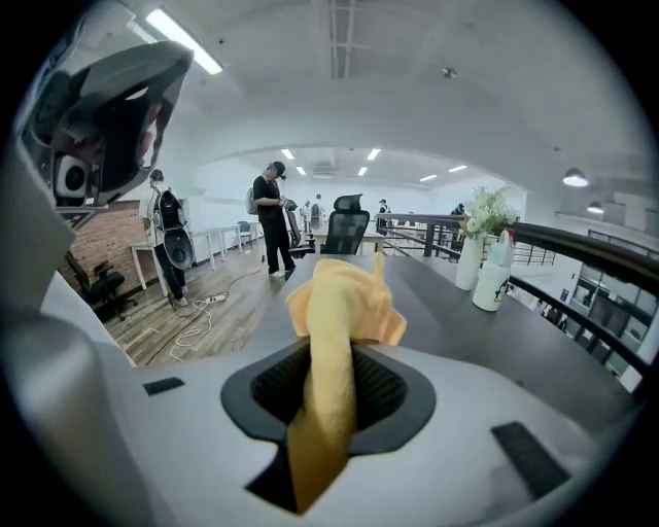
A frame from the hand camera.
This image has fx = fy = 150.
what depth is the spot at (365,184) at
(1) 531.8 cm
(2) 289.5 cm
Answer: 1
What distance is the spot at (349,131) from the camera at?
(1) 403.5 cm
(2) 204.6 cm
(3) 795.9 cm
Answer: 2
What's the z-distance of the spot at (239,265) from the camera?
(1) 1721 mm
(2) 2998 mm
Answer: 2
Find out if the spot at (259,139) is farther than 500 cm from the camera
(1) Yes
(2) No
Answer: 2
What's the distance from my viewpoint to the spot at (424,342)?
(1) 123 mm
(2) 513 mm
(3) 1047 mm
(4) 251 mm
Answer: 4
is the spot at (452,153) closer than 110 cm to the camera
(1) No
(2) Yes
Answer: 1
